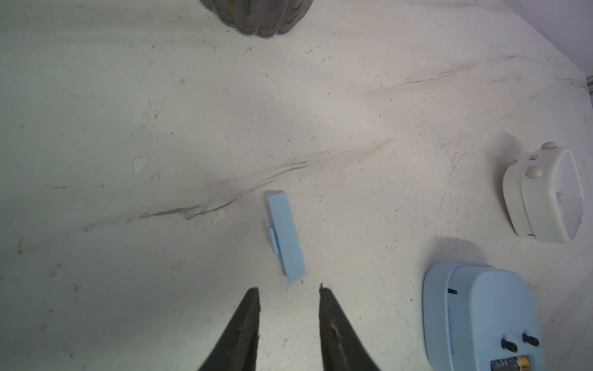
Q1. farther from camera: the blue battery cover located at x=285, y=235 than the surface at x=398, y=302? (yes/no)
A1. no

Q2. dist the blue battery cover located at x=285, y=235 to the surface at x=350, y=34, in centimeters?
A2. It's about 19.9 cm.

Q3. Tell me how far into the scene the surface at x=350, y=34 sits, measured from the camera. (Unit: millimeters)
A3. Somewhere near 213 mm.

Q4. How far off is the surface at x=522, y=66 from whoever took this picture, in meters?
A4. About 0.355 m.

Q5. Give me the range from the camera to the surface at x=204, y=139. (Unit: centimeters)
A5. Roughly 14.2 cm from the viewpoint.

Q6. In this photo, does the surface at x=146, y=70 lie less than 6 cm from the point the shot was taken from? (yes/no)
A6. no

